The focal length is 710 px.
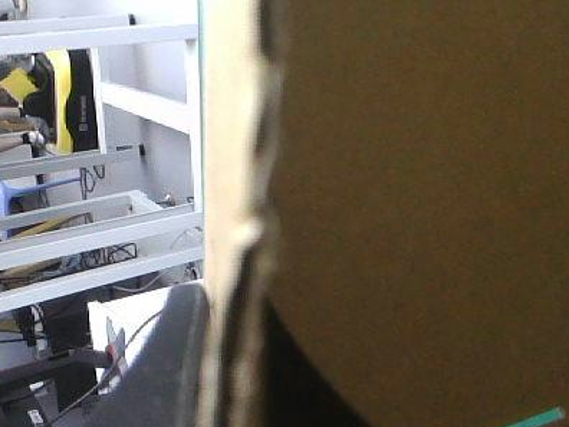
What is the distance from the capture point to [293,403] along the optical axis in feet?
0.272

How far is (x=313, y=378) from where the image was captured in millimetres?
89

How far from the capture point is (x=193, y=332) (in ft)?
0.323

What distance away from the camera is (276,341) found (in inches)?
3.81

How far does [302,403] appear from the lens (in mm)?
83

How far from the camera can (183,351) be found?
94mm

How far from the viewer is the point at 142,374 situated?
88mm

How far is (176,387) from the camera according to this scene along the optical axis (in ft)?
0.279

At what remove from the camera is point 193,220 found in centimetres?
200.8
